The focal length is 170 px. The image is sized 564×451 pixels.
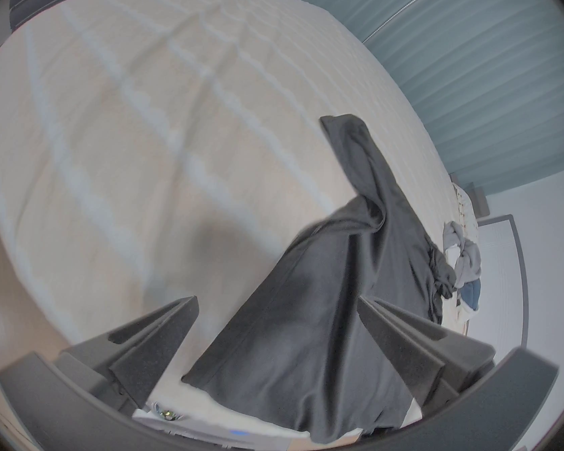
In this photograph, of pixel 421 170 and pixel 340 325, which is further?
pixel 421 170

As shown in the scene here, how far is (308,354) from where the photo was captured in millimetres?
129

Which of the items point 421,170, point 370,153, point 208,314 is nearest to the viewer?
point 208,314

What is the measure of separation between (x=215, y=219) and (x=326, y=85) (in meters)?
0.280

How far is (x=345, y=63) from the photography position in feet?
1.060

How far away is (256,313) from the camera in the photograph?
0.369 ft

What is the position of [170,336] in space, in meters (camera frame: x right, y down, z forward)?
(-0.050, 0.051, 0.063)

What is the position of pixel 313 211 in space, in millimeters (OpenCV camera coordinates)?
(29, -13, 161)

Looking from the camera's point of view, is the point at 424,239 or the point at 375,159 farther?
the point at 424,239

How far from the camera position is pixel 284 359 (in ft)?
0.388

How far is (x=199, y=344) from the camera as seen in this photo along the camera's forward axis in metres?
0.096

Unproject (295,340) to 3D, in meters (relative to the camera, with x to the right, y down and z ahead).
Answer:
(0.011, 0.092, 0.125)

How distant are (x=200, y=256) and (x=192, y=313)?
36 millimetres

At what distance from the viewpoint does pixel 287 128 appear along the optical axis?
16.7 centimetres

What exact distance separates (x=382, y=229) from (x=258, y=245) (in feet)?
0.525

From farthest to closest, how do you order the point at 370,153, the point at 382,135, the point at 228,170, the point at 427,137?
the point at 427,137 → the point at 382,135 → the point at 370,153 → the point at 228,170

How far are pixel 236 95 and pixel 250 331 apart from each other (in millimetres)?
203

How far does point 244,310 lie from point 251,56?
273 mm

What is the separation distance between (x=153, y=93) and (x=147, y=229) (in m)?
0.116

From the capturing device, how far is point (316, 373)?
0.427 feet

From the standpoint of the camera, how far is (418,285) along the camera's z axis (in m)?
0.265

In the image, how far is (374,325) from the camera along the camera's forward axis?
0.251 feet

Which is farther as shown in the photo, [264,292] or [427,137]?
[427,137]
